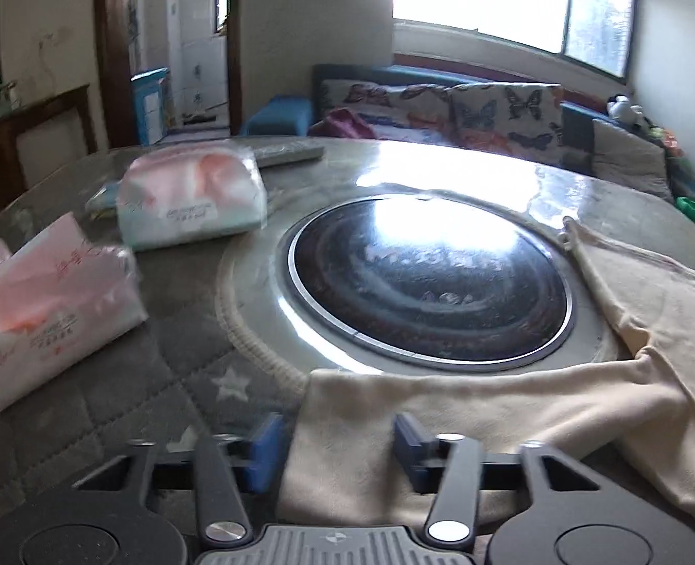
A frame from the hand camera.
Is the separation between the spot at 409,167 and the camera under 20 cm?
A) No
B) Yes
=> A
I need the depth offset of the spot at 368,112 relative to the spot at 174,178, please.
A) 258 cm
B) 483 cm
C) 138 cm
=> C
I want to know how far the spot at 151,33 is from the camera.
A) 291 cm
B) 583 cm
=> A
Work out how far the spot at 543,302 is from the camera's viewpoint.
A) 27 cm
B) 14 cm
=> A
How far is the spot at 500,66 from where the picture was taken?
A) 226 cm
B) 607 cm
C) 370 cm
D) 138 cm
=> A
